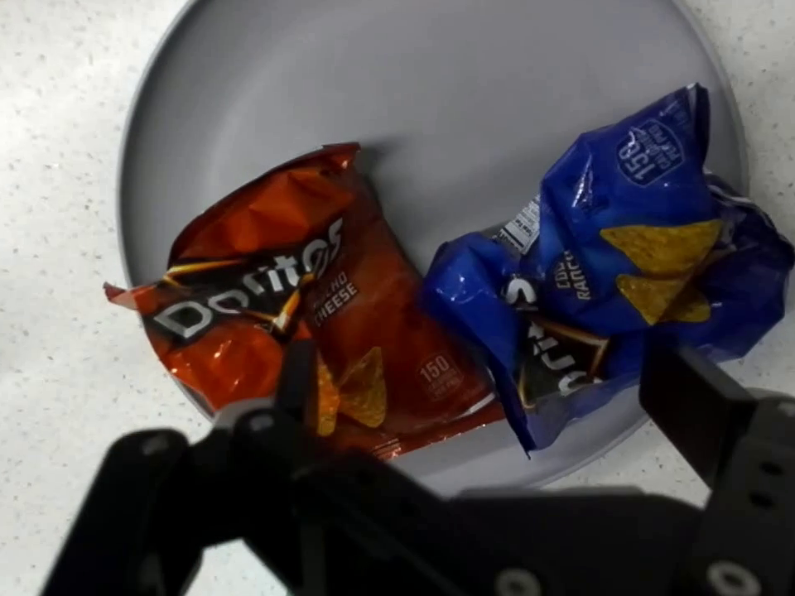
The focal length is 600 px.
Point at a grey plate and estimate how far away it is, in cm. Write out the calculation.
Pixel: (465, 84)
Edge pixels: (125, 143), (734, 114)
Apparent size = sqrt((734 - 125)**2 + (143 - 114)**2) = 610 px
Actual size ~ 25.0 cm
Depth = focal length * actual size / apparent size = 600 * 25.0 / 610 = 24.6 cm
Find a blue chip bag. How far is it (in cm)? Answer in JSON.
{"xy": [638, 255], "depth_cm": 21.6}
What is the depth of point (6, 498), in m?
0.328
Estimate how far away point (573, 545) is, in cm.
8.3
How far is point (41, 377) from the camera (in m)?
0.305
